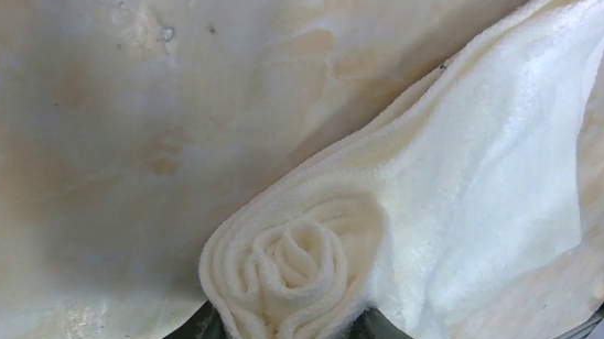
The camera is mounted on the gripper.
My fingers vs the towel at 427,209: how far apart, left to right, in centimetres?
4.7 cm to the right

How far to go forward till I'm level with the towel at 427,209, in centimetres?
3.0 cm

